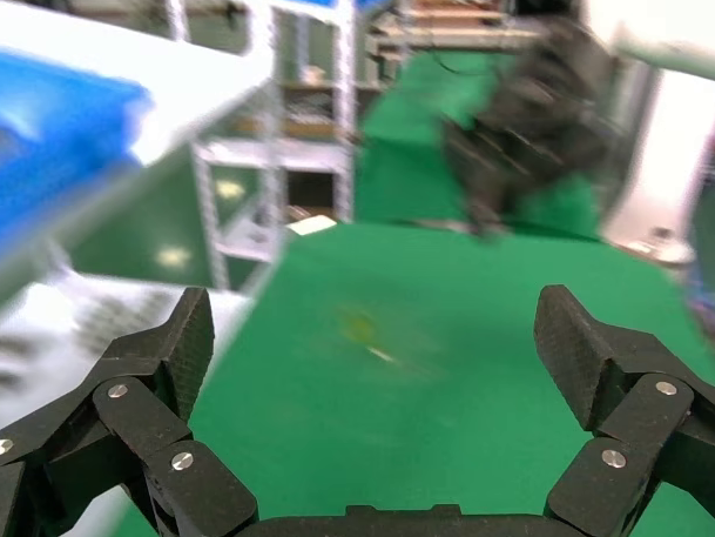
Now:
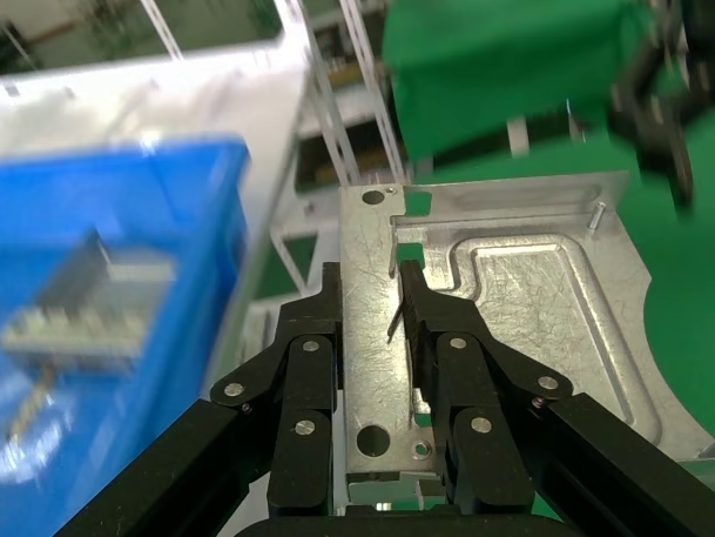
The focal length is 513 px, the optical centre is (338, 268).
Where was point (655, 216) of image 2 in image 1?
[467, 309]
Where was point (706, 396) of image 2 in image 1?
[435, 444]
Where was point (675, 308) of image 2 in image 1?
[447, 377]
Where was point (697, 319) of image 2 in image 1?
[459, 388]
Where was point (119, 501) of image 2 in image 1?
on the gripper
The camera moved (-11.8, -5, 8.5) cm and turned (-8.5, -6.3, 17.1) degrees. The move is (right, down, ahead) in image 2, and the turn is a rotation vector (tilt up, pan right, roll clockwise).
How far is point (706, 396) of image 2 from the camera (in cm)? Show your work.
In image 1: (435, 444)
Lens distortion: small
Corrected for the turn = (435, 444) rotated by (8.5, 6.3, -17.1) degrees = (526, 324)
Parallax in x = 526 - 706 = -180 px
Pixels from centre = 526 - 338 = 188 px
Depth = (focal length × move right - pixels from centre × move ahead) / parallax = (513 × (-11.8) - 188 × 8.5) / (-180) = (-6053.4 - 1598) / (-180) = -7651.4 / (-180) = 42.5 cm
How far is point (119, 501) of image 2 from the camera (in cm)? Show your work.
In image 1: it moves with the camera, so can't triangulate
Depth ≈ 8.0 cm
